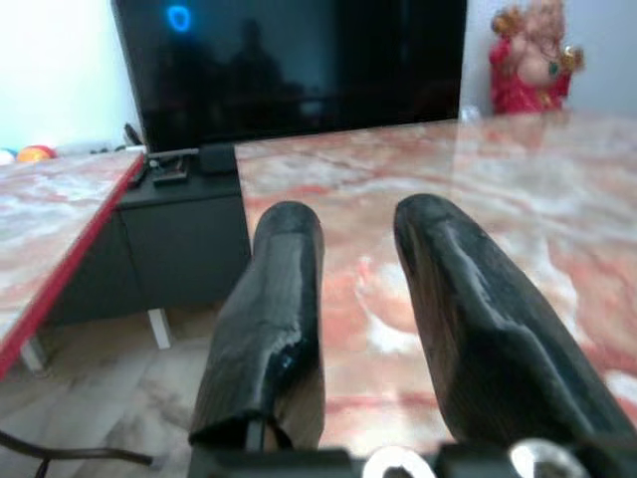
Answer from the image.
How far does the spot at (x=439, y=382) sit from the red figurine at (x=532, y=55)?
155.6 centimeters
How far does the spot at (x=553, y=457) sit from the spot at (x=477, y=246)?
3.7 centimeters
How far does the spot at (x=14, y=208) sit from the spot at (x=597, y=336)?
63.6 centimeters
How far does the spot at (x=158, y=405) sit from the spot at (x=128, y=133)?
84.6 centimeters
